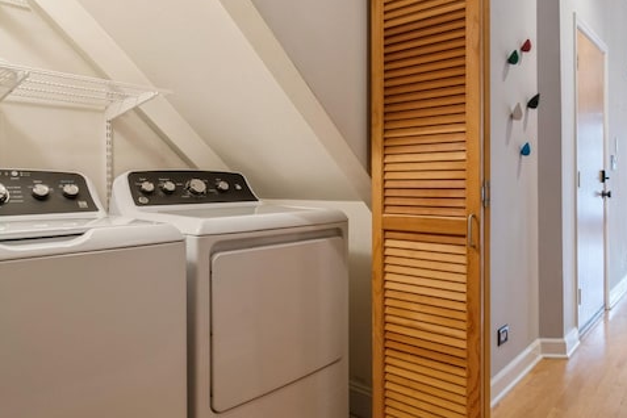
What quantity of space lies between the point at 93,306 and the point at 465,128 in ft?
3.77

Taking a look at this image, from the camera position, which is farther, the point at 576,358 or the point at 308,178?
the point at 576,358

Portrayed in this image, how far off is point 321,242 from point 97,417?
856 millimetres

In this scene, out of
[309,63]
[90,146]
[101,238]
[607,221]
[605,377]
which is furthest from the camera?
[607,221]

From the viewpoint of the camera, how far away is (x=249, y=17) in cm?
133

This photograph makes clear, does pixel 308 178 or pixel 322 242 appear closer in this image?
pixel 322 242

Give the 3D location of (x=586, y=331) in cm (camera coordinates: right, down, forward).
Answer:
(188, 84, 318)

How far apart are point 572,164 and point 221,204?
223 cm

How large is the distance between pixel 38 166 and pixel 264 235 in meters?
0.95

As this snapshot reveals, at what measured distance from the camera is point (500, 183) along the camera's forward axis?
226cm

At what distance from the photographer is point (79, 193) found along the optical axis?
1578 mm

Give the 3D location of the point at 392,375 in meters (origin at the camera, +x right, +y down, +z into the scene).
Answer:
(0.28, 0.59, 1.67)

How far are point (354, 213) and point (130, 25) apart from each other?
120 cm

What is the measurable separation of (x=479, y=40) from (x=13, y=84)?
1489mm

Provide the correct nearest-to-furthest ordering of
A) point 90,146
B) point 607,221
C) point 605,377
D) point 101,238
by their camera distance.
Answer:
1. point 101,238
2. point 90,146
3. point 605,377
4. point 607,221

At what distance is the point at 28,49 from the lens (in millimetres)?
1726

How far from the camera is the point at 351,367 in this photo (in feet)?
7.25

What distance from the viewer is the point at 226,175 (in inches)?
79.7

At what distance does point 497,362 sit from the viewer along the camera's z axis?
2272mm

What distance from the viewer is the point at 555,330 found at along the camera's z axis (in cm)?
276

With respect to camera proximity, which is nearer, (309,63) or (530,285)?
(309,63)

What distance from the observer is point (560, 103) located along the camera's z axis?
8.77ft

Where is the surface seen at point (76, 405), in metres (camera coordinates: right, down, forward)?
(-0.54, 0.44, 1.09)
